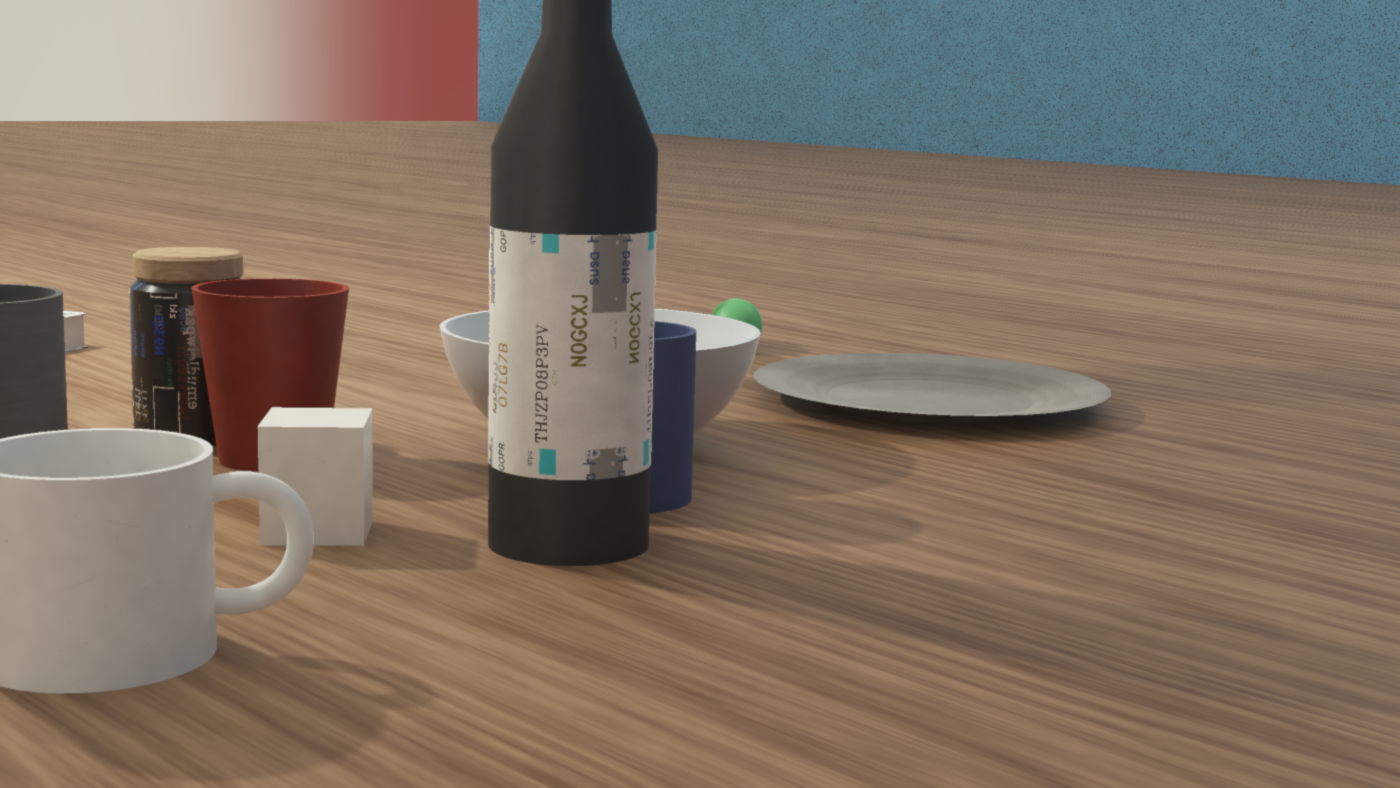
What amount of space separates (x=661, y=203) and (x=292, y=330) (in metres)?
2.012

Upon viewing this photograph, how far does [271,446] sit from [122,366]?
51.4 centimetres

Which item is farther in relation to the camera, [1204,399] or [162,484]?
[1204,399]

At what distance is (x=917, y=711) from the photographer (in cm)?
63.1

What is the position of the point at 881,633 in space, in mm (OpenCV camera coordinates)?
(74, 97, 717)

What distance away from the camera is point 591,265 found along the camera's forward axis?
2.549 feet

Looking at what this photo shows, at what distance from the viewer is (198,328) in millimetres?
964

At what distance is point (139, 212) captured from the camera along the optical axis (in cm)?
249.3

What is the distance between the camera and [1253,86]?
436.1cm

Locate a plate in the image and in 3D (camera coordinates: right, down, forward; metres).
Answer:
(932, 387), at (0.166, -0.005, 1.260)

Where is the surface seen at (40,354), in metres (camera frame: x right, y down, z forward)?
(-0.324, -0.019, 0.869)

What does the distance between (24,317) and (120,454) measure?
0.657ft

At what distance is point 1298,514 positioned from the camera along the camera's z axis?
0.936 m

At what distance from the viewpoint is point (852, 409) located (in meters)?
1.162

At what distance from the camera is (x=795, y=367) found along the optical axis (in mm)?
1273

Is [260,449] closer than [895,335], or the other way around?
[260,449]

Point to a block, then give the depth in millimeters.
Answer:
[319, 471], 816 millimeters

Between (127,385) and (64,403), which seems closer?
(64,403)

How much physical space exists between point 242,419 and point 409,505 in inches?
4.77
